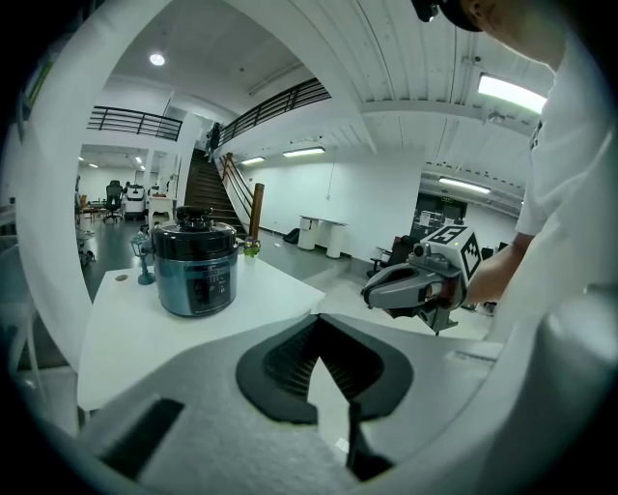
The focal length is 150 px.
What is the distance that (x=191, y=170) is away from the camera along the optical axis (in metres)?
1.784

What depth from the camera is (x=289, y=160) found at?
13.413ft

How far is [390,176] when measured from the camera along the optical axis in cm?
264.5

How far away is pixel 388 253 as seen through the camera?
2384 millimetres

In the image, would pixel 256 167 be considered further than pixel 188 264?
Yes

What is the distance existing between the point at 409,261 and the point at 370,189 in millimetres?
3121

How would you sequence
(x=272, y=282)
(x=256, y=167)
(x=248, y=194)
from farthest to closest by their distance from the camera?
(x=256, y=167)
(x=248, y=194)
(x=272, y=282)

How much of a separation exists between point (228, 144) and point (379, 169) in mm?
4702

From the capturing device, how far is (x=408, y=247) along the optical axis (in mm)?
2131

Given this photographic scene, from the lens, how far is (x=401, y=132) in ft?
6.552

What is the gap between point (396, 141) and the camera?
2314 mm

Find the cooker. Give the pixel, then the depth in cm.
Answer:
[194, 267], 27.8 cm

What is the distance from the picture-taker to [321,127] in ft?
7.422

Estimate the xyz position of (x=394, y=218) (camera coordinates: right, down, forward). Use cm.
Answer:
(162.5, -55.2, 269.3)

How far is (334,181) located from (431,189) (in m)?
2.785

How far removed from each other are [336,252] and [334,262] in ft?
0.949

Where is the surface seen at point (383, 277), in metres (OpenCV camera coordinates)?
(0.121, 0.056, 0.234)

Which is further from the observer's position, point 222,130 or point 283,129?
point 222,130
